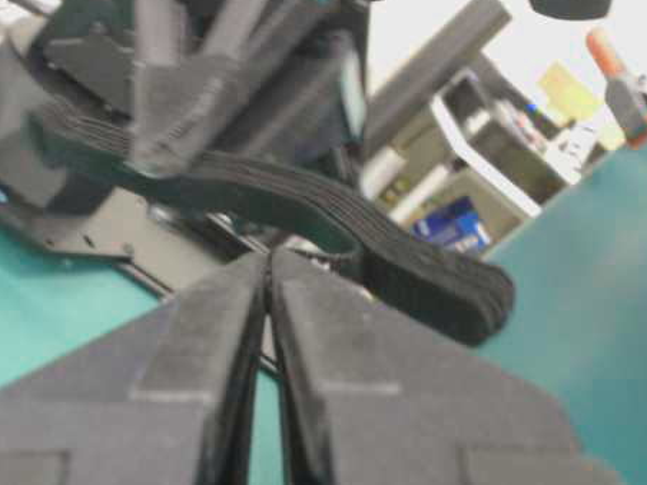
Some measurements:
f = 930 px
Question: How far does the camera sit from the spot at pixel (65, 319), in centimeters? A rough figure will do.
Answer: 58 centimeters

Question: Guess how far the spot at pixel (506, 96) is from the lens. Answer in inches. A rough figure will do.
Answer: 109 inches

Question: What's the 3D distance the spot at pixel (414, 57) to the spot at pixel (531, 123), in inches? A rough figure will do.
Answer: 16 inches

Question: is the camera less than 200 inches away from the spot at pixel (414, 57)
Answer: Yep

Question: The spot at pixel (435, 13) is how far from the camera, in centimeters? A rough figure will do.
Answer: 262 centimeters

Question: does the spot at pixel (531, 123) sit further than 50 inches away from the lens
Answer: Yep

